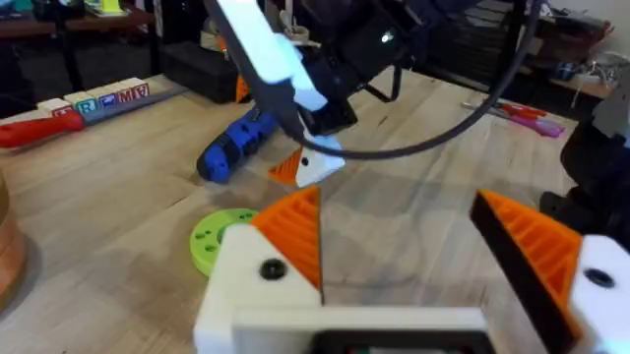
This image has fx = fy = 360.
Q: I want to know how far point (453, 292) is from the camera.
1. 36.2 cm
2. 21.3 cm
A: 1
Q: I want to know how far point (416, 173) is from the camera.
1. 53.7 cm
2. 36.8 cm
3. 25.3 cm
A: 1
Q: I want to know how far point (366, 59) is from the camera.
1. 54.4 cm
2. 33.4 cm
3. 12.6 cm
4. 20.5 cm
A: 2
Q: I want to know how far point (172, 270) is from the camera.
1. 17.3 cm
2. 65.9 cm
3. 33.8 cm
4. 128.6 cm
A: 3
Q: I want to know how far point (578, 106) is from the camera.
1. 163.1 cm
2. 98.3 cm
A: 1
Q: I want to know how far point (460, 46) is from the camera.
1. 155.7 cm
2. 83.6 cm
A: 1
